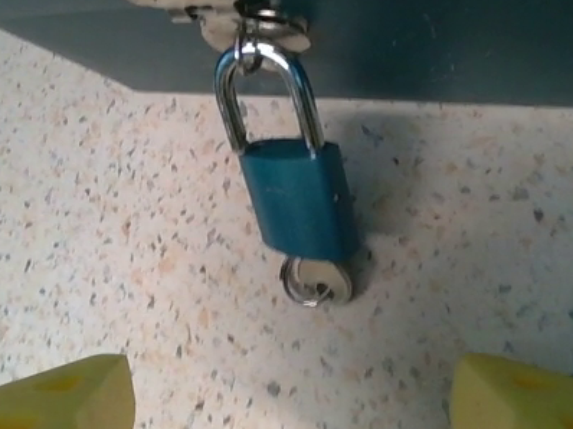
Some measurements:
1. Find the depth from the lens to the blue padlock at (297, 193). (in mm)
The blue padlock at (297, 193) sits about 113 mm away.
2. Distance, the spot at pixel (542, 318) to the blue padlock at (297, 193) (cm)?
My estimate is 5.4 cm.
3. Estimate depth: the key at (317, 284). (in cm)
It's about 13.4 cm away.
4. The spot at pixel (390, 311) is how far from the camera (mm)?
128 mm or so.
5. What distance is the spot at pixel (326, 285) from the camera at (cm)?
I'd estimate 13.3 cm.
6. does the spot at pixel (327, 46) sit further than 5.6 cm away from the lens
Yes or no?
Yes.
